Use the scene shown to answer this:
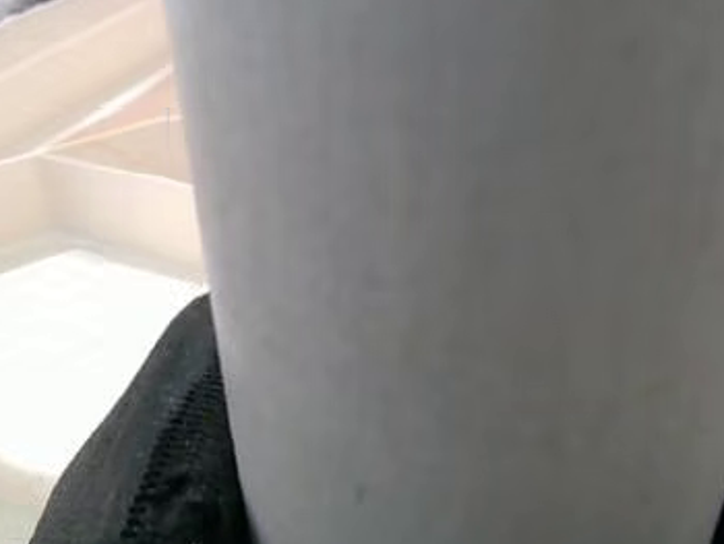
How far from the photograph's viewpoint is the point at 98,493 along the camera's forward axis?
0.06 m

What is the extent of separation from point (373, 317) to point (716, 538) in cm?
3.3

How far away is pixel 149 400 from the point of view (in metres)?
0.07

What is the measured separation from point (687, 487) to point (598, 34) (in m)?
0.03

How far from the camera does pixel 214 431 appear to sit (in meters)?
0.07

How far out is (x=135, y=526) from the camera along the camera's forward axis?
60 mm

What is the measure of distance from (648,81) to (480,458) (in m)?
0.03

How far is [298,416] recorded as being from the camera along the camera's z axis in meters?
0.06

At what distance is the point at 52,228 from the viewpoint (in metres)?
0.32

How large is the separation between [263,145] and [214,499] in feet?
0.09

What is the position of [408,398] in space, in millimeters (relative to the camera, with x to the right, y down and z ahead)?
(3, 8, 52)

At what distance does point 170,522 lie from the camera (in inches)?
2.40

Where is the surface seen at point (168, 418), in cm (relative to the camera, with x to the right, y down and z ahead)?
(-1.5, 1.1, 6.7)

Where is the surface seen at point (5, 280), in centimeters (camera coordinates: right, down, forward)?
(-12.6, 0.3, 29.7)

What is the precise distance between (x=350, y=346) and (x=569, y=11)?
0.92 inches

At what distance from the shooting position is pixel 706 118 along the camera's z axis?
0.160ft

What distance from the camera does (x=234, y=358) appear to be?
2.28 inches
